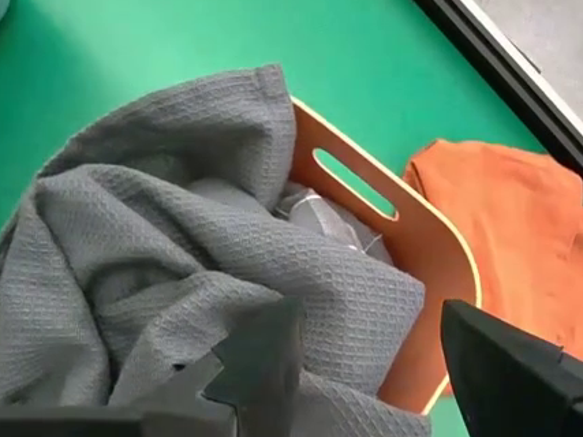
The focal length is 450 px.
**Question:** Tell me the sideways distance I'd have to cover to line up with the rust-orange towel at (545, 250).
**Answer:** Right by 15.5 centimetres.

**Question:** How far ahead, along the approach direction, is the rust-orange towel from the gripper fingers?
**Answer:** 22.7 centimetres.

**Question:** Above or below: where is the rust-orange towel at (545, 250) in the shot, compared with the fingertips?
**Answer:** Above.

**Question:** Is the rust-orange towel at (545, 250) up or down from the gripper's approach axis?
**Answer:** Down.

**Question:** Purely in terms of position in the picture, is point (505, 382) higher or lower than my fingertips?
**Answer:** Lower.

